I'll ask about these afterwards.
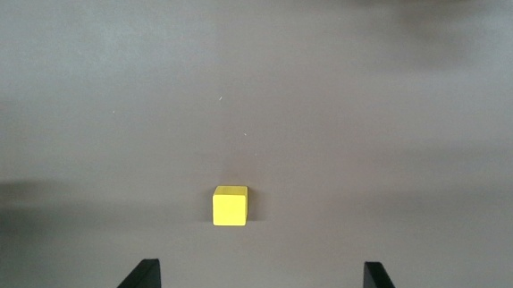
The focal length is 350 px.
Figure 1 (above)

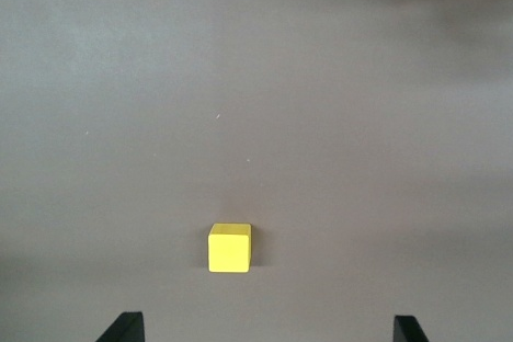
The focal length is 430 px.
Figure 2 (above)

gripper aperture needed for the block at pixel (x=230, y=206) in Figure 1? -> 55 mm
